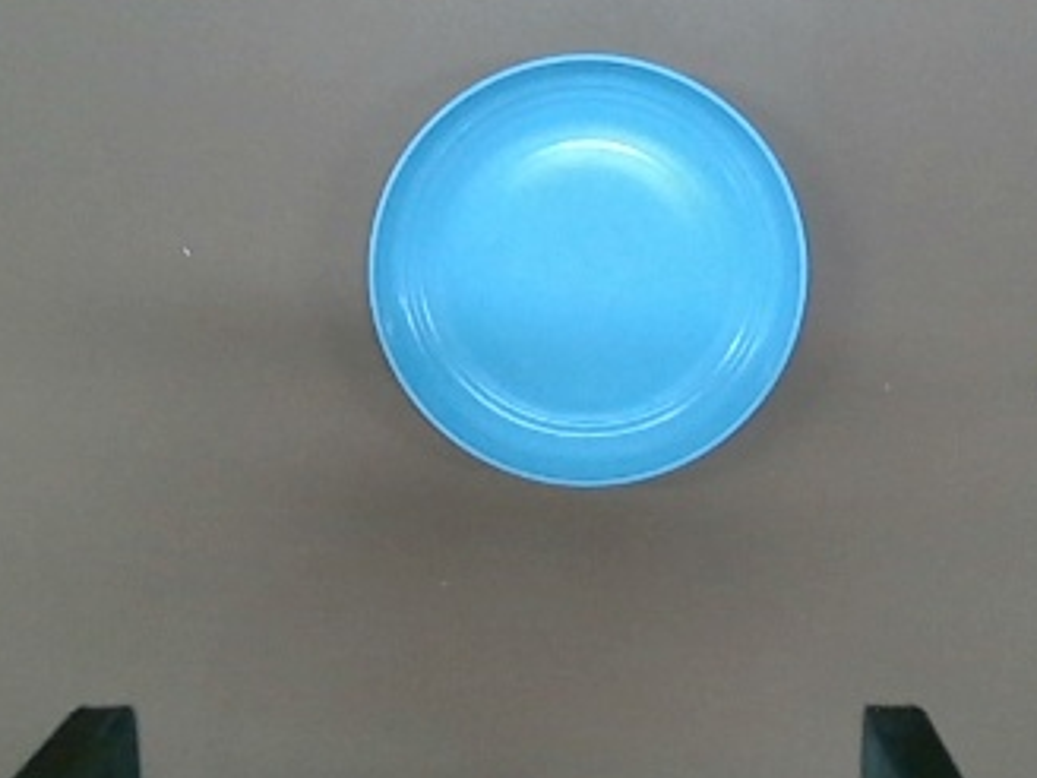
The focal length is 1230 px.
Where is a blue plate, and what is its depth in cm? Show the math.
Position in the image: (589, 226)
Endpoints: (371, 271), (804, 271)
Size in the image = 804 - 371 = 433 px
Actual size: about 19.6 cm
Distance = focal length * actual size / size in the image = 1230 * 19.6 / 433 = 55.7 cm
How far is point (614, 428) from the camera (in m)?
0.57
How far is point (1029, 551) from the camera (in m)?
0.60
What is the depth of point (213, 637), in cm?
60.4
